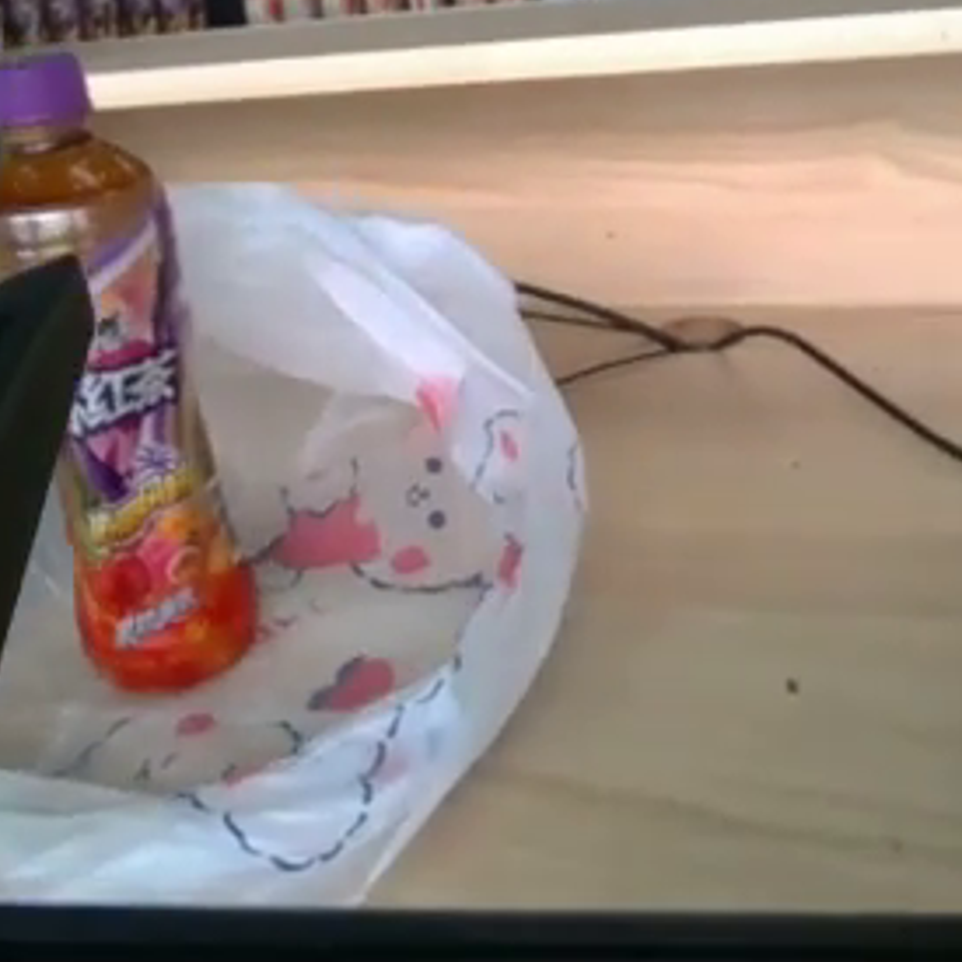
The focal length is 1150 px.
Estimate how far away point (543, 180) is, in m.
0.649
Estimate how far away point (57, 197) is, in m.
0.346
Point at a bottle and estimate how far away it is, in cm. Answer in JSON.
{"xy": [71, 194], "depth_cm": 34.7}
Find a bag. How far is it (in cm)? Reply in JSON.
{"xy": [243, 792], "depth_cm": 32.3}
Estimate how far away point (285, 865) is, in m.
0.305
